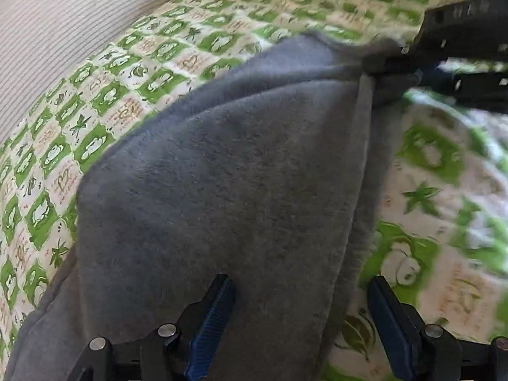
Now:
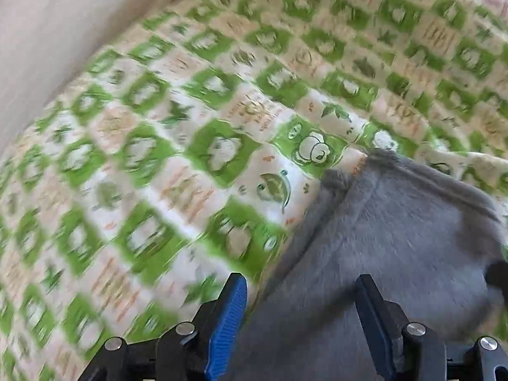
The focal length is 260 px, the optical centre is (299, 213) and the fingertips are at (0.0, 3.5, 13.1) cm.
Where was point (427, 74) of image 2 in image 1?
[378, 5]
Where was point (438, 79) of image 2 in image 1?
[387, 7]
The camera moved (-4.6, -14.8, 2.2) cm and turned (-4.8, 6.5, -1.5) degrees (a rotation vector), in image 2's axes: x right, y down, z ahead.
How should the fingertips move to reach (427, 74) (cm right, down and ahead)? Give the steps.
Match in image 1: (378, 5)
Lens distortion: too large to triangulate
Estimated depth ≈ 20.5 cm
Right of the camera ≈ 12.4 cm
Down from the camera ≈ -13.5 cm
From the fingertips = (right, down, depth) − fingertips = (12.4, -13.5, 20.5) − (0.0, 3.5, 13.1) = (12.4, -17.0, 7.4) cm
Would the fingertips close on that exact spot? no
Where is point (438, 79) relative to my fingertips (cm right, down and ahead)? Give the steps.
Match in image 1: (387, 7)
Lens distortion: too large to triangulate
Estimated depth ≈ 20.5 cm
Right of the camera ≈ 13.7 cm
Down from the camera ≈ -13.2 cm
From the fingertips = (right, down, depth) − fingertips = (13.7, -13.2, 20.5) − (0.0, 3.5, 13.1) = (13.7, -16.7, 7.4) cm
Would the fingertips close on that exact spot? no
